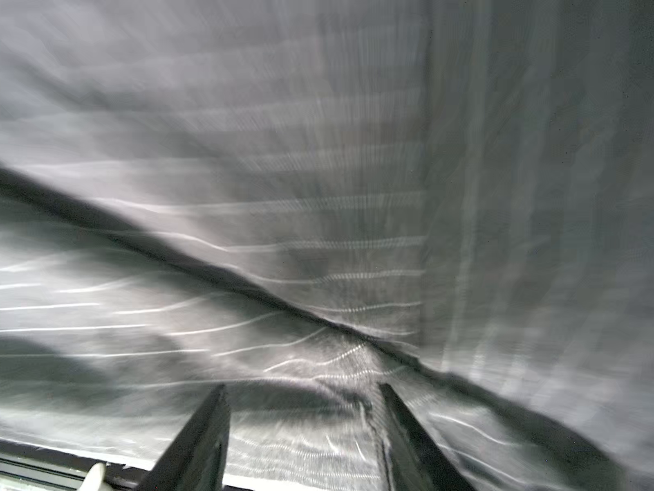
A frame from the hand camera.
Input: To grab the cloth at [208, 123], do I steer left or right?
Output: Left!
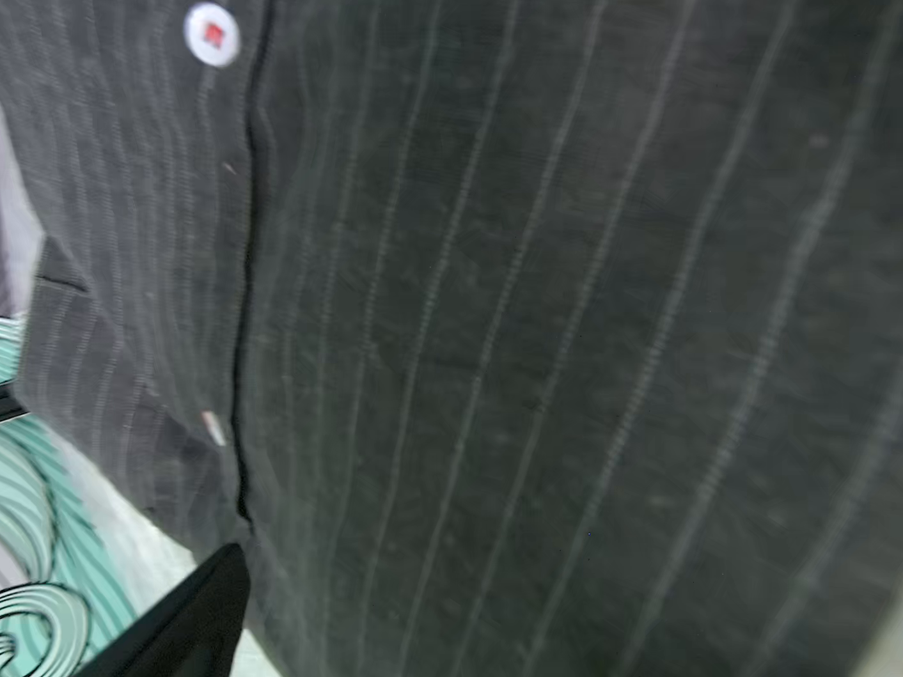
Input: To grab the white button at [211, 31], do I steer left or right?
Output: Left!
